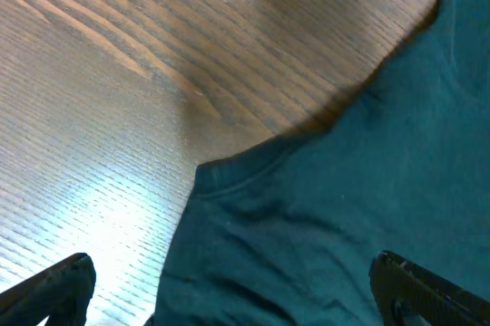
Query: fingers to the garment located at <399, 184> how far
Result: 216mm.
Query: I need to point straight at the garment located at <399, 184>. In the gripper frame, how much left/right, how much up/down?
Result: Right by 145mm and down by 56mm.
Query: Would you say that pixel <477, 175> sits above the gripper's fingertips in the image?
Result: Yes.
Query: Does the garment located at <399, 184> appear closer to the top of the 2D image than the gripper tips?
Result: Yes.
